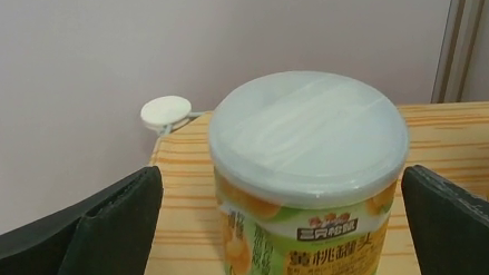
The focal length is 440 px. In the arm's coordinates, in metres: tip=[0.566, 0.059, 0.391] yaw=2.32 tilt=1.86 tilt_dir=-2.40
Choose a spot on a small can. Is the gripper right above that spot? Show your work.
Small can: pixel (309, 145)
Going straight down, the gripper lands at: (282, 176)
Gap right in the image ≈ 0.010 m
Gap up in the image ≈ 0.009 m
Image right, in the arm's axes = (cos(yaw), sin(yaw)) = (cos(2.32), sin(2.32)) = (-0.681, 0.732)
Image up, in the arm's axes = (-sin(yaw), cos(yaw)) = (-0.732, -0.681)
Move = gap right × image right + gap up × image up = 0.010 × (-0.681, 0.732) + 0.009 × (-0.732, -0.681) = (-0.013, 0.001) m
New position = tip + move = (0.566, 0.059) + (-0.013, 0.001) = (0.553, 0.060) m
Distance to move = √((-0.013)² + 0.001²) = 0.013 m
Lined up (within 0.02 m)? 0.013 < 0.02, so yes
